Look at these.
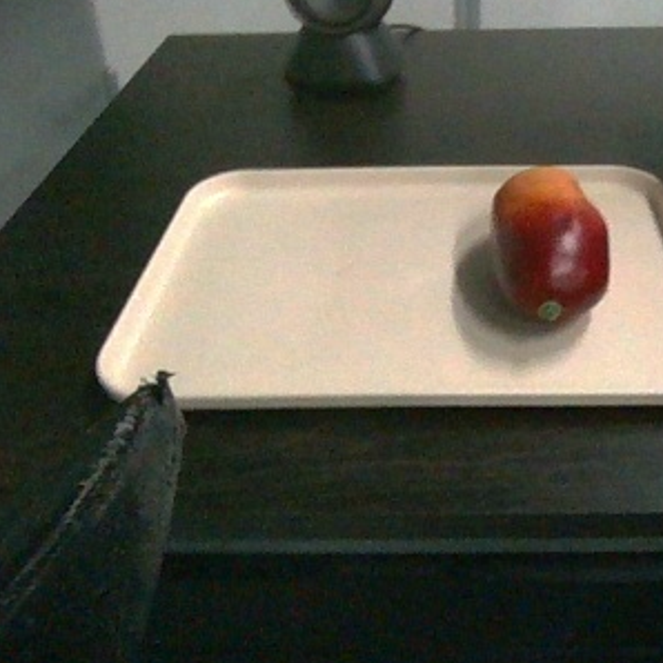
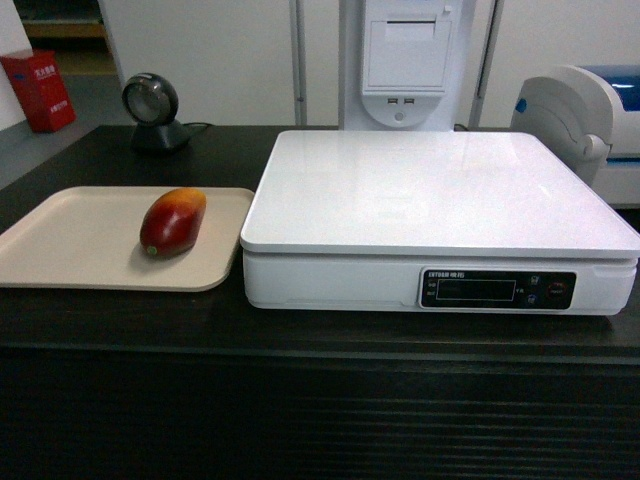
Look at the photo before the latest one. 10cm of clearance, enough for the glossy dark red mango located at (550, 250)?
yes
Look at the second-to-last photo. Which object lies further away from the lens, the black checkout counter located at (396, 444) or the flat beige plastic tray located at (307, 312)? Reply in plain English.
The flat beige plastic tray sits farther back.
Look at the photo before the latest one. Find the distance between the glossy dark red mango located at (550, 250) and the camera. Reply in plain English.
Roughly 43.2cm from the viewpoint.
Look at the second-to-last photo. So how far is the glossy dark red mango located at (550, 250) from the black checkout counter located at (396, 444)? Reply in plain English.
~11.6cm
